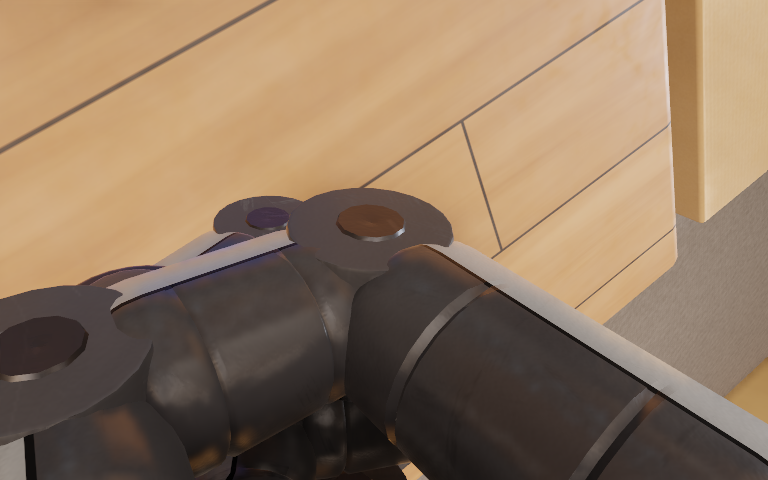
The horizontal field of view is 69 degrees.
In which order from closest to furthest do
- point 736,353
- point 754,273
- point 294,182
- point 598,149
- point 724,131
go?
point 294,182 < point 598,149 < point 724,131 < point 754,273 < point 736,353

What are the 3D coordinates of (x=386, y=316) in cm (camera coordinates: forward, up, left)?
(6.5, -0.9, 0.0)

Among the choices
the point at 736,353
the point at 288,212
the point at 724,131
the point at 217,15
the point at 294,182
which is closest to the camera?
the point at 288,212

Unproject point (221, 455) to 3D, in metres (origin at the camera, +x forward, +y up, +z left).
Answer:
(0.061, -0.024, 0.018)

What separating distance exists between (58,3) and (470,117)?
238 mm

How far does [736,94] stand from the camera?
1045mm

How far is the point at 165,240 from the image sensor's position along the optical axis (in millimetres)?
302

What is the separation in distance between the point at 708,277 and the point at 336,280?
263.4cm

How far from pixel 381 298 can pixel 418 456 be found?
0.71 inches

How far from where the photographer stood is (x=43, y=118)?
252mm

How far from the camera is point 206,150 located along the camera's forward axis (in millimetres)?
294

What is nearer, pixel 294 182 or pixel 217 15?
pixel 217 15

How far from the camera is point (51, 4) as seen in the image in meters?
0.237

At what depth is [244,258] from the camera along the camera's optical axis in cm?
6.9

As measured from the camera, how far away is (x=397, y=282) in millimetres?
67

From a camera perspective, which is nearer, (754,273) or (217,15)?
(217,15)

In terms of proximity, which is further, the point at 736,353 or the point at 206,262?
the point at 736,353

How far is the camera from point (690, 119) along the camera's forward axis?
1042 millimetres

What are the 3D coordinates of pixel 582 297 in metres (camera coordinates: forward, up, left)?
(0.523, -0.054, -0.185)

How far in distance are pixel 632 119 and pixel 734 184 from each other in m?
0.894

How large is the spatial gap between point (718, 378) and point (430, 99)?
3.068 metres

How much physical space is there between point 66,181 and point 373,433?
0.237 metres

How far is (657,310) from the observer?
7.283ft
